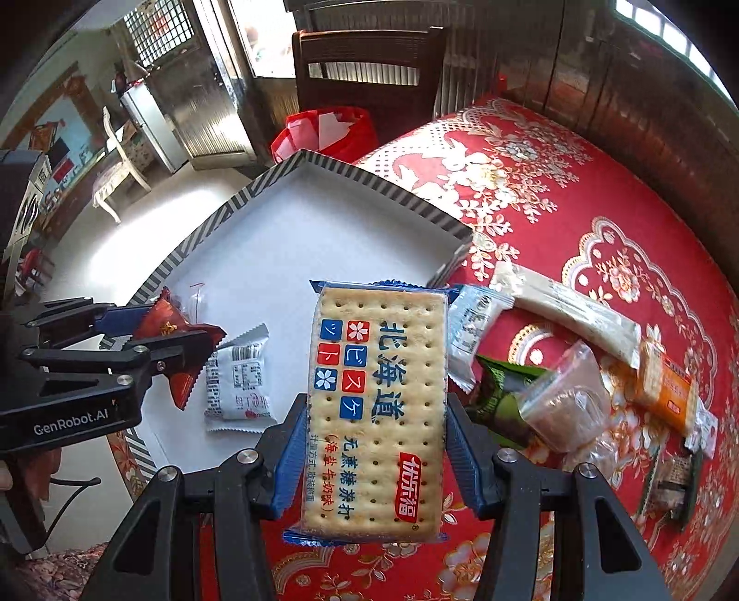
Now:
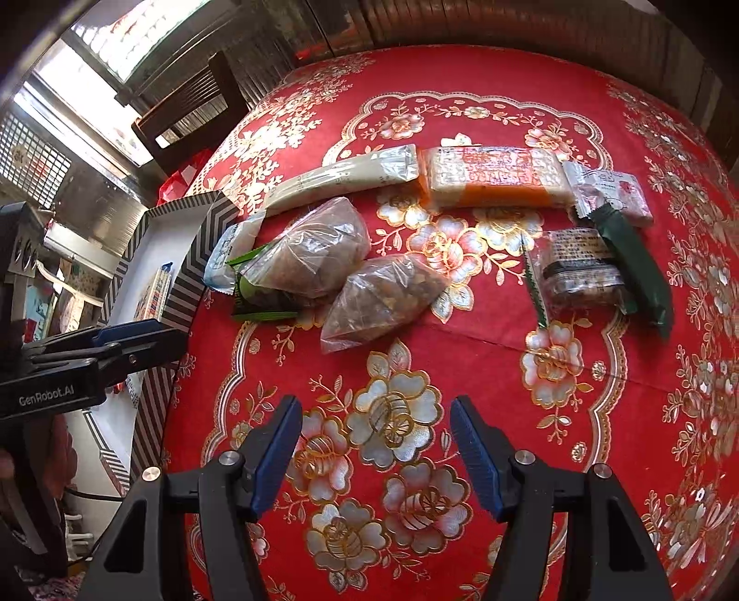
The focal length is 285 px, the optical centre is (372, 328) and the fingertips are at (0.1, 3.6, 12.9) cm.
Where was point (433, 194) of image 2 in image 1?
[641, 393]
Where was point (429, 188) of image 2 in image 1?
[641, 386]
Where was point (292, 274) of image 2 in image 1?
[562, 431]
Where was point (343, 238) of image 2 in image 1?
[603, 419]
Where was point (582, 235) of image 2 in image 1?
[684, 466]
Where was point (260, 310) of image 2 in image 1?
[496, 431]
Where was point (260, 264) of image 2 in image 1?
[532, 396]
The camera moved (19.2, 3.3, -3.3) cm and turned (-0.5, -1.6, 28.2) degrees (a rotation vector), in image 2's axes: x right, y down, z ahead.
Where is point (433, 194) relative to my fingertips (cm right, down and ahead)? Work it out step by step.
Same point in image 1: (641, 393)
Lens distortion: too large to triangulate
Depth by eye ≈ 18.1 cm
Right of the camera ≈ 4.3 cm
Down from the camera ≈ -9.3 cm
From the fingertips = (right, down, depth) − fingertips = (4.3, -9.3, 18.1) − (0.1, 3.6, 12.9) = (4.2, -12.9, 5.2) cm
Would closing now pinch that exact spot? no
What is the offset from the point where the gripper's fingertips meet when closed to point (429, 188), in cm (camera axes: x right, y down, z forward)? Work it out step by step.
Same point in image 1: (641, 386)
Lens distortion: too large to triangulate
Depth by eye ≈ 18.2 cm
Right of the camera ≈ 4.1 cm
Down from the camera ≈ -9.9 cm
From the fingertips = (right, down, depth) − fingertips = (4.1, -9.9, 18.2) − (0.1, 3.6, 12.9) = (4.0, -13.5, 5.3) cm
Would closing now pinch that exact spot? no
